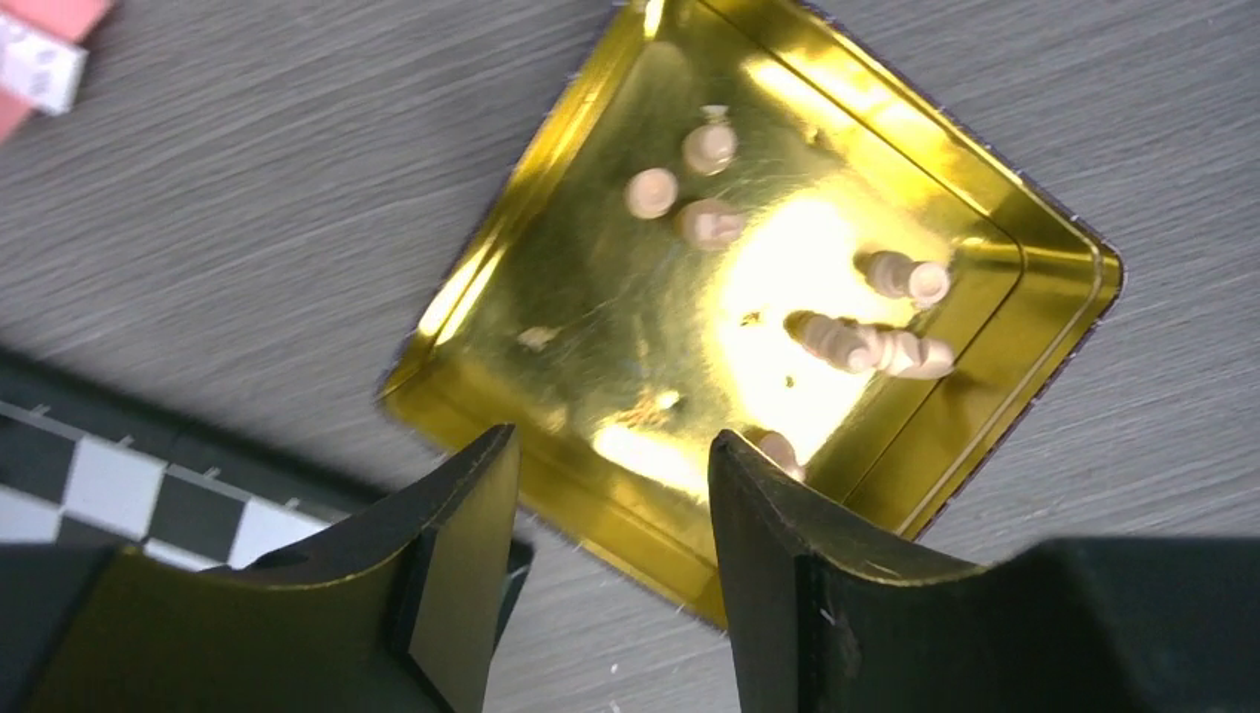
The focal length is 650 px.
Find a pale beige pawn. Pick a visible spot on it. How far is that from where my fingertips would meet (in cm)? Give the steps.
Where the fingertips would meet: at (609, 442), depth: about 14.9 cm
Pale beige pawn: at (654, 184), depth: about 19.9 cm
Forward = object depth - fingertip depth = 19.9 - 14.9 = 5.0 cm
Right of the fingertips: about 1.3 cm
Down from the fingertips: about -7.4 cm
Total distance = sqrt(forward^2 + right^2 + down^2) = sqrt(5.0^2 + 1.3^2 + (-7.4)^2) = 9.0 cm
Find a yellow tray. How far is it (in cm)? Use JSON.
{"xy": [601, 337], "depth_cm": 24.3}
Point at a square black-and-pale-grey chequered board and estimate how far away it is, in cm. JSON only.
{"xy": [89, 490], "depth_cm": 24.1}
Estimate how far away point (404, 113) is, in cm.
22.8
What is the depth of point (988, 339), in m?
0.23
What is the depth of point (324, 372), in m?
0.25
